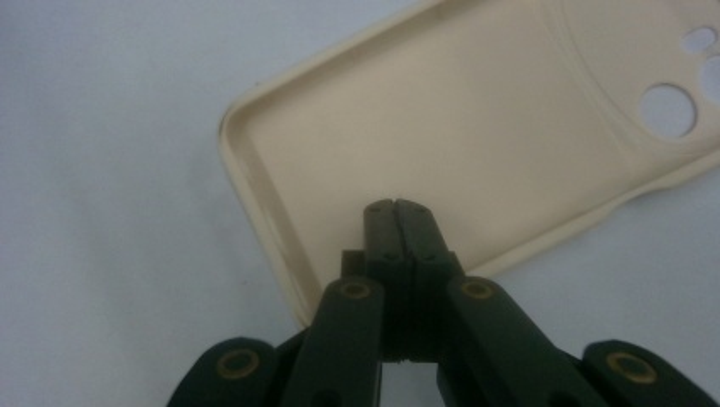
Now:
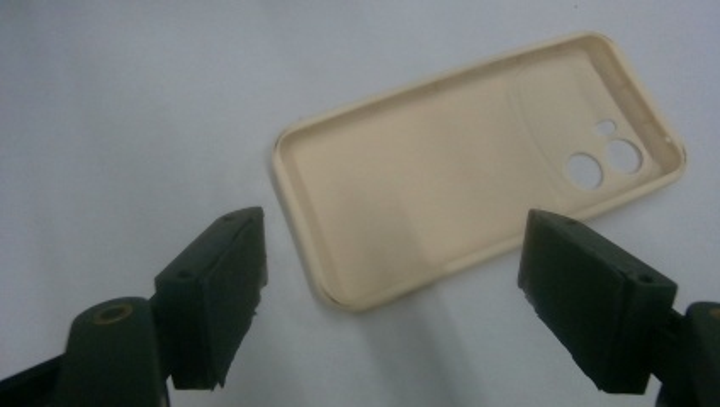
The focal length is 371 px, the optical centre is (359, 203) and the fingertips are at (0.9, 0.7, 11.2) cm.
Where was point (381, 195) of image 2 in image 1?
[373, 178]
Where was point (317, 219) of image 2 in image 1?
[292, 221]
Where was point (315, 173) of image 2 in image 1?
[281, 159]
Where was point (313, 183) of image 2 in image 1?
[280, 173]
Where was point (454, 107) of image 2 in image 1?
[467, 39]
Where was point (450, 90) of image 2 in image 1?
[461, 15]
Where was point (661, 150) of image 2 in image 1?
out of view
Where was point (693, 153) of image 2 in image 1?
out of view
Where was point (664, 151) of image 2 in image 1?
out of view
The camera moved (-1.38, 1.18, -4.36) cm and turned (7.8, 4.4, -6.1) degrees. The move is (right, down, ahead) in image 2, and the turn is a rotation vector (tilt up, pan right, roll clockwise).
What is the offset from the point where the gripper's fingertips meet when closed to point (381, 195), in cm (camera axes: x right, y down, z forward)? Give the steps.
Match in image 1: (373, 178)
Lens distortion: small
With the camera's turn undone = (373, 178) rotated by (-7.8, -4.4, 6.1) degrees = (344, 229)
Disparity in x = 344 - 381 = -37 px
Pixels from centre = 344 - 359 = -15 px
Depth = (focal length * move right - pixels from centre * move ahead) / disparity = (371 * (-1.38) - (-15) * (-4.36)) / (-37) = (-511.98 - 65.4) / (-37) = -577.38 / (-37) = 15.6 cm
Right of the camera = (x - centre x) * depth / focal length = (381 - 359) * 15.6 / 371 = 0.9 cm
Down from the camera = (y - centre y) * depth / focal length = (195 - 203) * 15.6 / 371 = -0.3 cm
From the fingertips = (right, down, depth) - fingertips = (0.9, -0.3, 15.6) - (0.9, 0.7, 11.2) = (0.0, -1.0, 4.4) cm
Between the fingers? no
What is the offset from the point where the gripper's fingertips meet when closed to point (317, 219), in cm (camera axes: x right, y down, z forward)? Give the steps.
Match in image 1: (292, 221)
Lens distortion: small
With the camera's turn undone = (292, 221) rotated by (-7.8, -4.4, 6.1) degrees = (257, 264)
Disparity in x = 257 - 317 = -60 px
Pixels from centre = 257 - 359 = -102 px
Depth = (focal length * move right - pixels from centre * move ahead) / disparity = (371 * (-1.38) - (-102) * (-4.36)) / (-60) = (-511.98 - 444.72) / (-60) = -956.7 / (-60) = 15.9 cm
Right of the camera = (x - centre x) * depth / focal length = (317 - 359) * 15.9 / 371 = -1.8 cm
Down from the camera = (y - centre y) * depth / focal length = (219 - 203) * 15.9 / 371 = 0.7 cm
From the fingertips = (right, down, depth) - fingertips = (-1.8, 0.7, 15.9) - (0.9, 0.7, 11.2) = (-2.7, 0.0, 4.7) cm
Between the fingers? no
